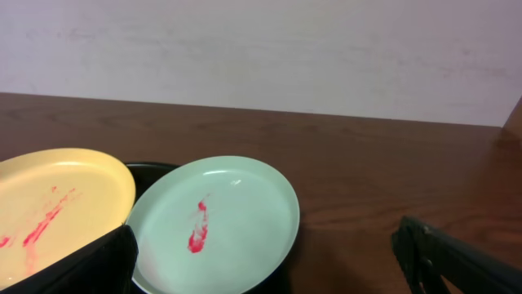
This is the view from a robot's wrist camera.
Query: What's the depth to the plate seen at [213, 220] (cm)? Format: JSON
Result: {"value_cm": 28.7}
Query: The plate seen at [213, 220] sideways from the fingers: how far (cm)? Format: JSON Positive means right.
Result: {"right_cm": -5.0}
